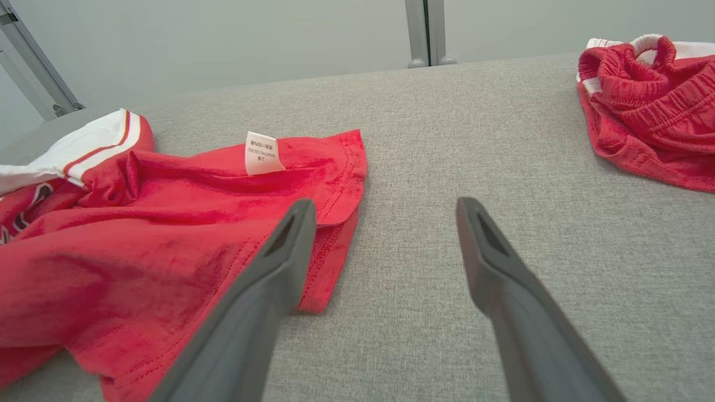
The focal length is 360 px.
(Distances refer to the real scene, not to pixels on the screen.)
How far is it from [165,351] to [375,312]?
10.6 centimetres

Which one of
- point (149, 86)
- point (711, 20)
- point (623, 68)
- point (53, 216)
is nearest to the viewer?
point (53, 216)

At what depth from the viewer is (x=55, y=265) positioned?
165mm

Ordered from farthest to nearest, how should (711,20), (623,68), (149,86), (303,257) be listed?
(149,86) → (711,20) → (623,68) → (303,257)

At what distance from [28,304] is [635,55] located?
40.7 centimetres

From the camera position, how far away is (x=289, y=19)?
75.9 cm

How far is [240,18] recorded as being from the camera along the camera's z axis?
2.539 feet

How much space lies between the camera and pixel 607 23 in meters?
0.640

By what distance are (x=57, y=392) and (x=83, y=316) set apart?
0.062m

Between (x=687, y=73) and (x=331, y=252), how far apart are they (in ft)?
0.832

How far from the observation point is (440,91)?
13.81 inches

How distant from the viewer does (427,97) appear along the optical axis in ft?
1.120

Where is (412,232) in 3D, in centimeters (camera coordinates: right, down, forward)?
(3.4, 1.9, 21.9)

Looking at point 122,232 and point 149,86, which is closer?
point 122,232

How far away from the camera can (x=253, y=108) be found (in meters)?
0.401

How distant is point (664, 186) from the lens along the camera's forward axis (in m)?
0.205

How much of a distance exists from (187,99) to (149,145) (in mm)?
165

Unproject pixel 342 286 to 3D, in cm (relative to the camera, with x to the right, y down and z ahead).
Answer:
(-0.8, 4.8, 20.3)

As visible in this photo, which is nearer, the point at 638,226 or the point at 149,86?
the point at 638,226

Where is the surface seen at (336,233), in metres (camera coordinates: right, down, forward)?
(-0.012, 0.019, 0.207)

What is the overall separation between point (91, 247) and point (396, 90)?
29.7 cm

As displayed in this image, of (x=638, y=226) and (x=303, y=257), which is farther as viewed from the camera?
(x=638, y=226)

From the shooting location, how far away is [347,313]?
192 millimetres
